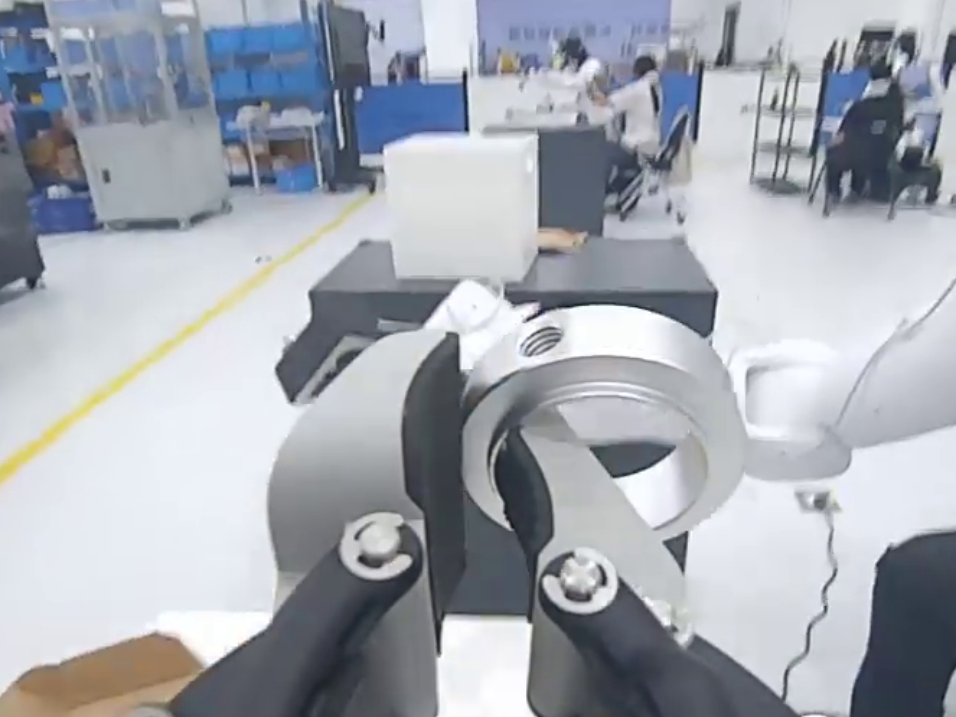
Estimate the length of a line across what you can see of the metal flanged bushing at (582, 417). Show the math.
Real size ≈ 5.0 cm
Edges: (465, 409), (744, 430)
Size in the image = √((744 - 465)² + (430 - 409)²) = 280 px
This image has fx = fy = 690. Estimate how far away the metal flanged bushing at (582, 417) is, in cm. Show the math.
Depth = focal length · real size / size in the image = 690 · 5.0 / 280 = 12.3 cm
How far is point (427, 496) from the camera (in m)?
0.105
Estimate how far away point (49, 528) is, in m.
2.169
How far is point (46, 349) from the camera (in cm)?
354.7
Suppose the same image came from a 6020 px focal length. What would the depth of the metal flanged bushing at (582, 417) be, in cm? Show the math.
Depth = focal length · real size / size in the image = 6020 · 5.0 / 280 = 107.5 cm
